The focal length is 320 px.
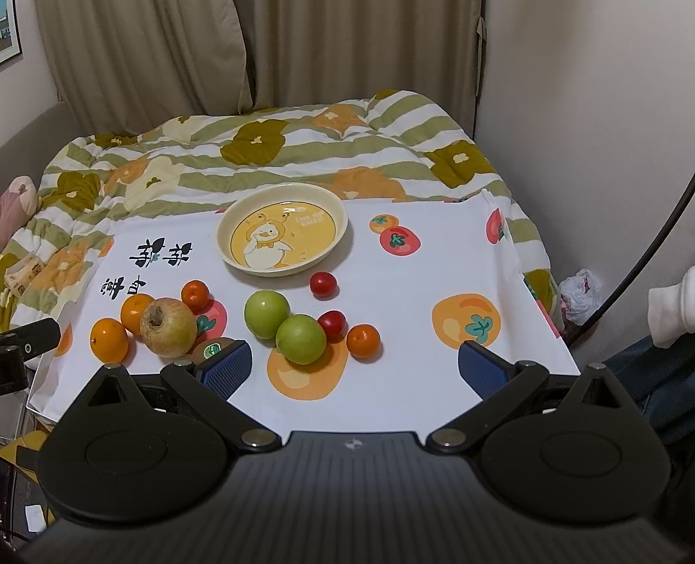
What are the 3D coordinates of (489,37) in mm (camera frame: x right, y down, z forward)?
(586, -987, 1027)

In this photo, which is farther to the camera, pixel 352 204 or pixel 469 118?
pixel 469 118

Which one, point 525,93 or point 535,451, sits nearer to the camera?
point 535,451

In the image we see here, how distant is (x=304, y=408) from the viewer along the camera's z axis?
30.9 cm

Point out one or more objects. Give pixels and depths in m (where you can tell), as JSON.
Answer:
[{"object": "cream plate", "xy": [338, 243]}, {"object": "red cherry tomato", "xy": [332, 324], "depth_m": 0.353}, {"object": "white printed cloth", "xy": [435, 391], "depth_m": 0.316}]

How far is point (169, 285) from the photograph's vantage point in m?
0.426

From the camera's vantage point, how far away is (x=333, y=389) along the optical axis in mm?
323

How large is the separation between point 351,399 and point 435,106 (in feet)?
3.600

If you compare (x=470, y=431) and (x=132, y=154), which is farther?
(x=132, y=154)

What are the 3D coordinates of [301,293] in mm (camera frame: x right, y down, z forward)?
(-65, 33, 411)

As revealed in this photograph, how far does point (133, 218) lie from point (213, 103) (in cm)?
68.0

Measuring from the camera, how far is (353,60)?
1212 millimetres

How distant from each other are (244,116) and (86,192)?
715 mm

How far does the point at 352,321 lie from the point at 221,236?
0.234 metres

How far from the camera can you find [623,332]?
1.925 ft

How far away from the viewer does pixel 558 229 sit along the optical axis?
0.870 meters

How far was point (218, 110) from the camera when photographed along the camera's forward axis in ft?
4.056

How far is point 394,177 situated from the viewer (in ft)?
2.839
